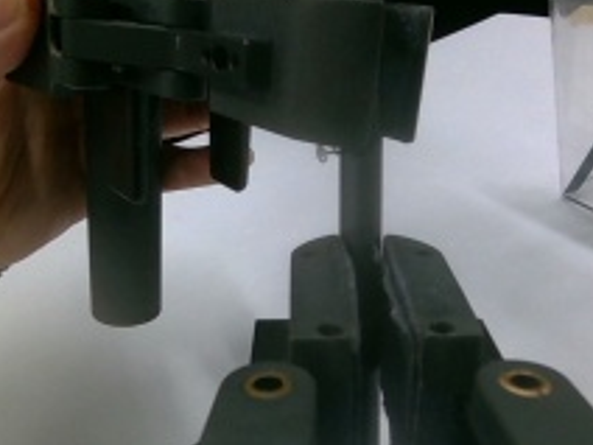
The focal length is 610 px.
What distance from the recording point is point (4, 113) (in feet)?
0.592

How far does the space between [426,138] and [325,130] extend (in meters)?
0.305

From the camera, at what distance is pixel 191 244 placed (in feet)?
1.165

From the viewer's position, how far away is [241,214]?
371mm

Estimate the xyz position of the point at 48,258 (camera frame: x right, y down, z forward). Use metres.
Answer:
(-0.159, 0.024, 0.395)

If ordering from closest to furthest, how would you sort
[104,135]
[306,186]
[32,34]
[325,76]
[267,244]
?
[325,76] → [32,34] → [104,135] → [267,244] → [306,186]

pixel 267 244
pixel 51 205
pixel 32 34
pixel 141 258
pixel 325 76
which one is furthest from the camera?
pixel 267 244

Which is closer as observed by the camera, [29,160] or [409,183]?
[29,160]

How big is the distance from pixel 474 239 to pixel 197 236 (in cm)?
16.2

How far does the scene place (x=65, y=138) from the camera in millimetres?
211

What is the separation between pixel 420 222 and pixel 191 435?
6.08 inches

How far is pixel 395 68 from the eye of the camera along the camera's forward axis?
0.102 m

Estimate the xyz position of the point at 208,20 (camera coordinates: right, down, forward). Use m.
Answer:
(-0.018, -0.040, 0.124)

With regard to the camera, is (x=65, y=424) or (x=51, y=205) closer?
(x=51, y=205)

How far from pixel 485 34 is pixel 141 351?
408 millimetres

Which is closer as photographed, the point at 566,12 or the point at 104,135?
the point at 104,135

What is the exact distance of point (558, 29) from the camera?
0.250m

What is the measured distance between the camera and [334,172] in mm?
385

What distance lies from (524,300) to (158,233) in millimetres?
146

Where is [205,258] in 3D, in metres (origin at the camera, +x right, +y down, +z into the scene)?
(-0.050, 0.020, 0.338)

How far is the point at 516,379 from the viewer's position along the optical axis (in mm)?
66

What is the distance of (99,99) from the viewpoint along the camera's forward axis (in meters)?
0.169
